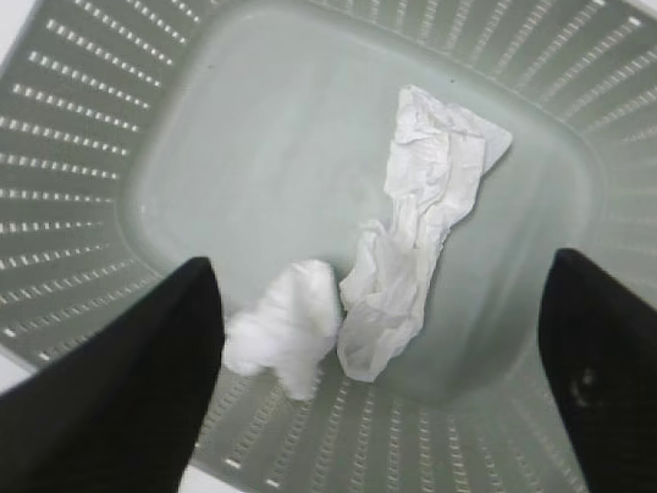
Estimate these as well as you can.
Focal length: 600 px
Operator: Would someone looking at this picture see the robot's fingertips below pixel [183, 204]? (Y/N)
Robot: Y
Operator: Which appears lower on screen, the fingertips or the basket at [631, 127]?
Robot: the fingertips
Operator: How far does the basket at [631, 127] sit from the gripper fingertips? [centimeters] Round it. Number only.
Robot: 13
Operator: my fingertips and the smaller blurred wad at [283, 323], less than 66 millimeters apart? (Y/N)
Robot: N
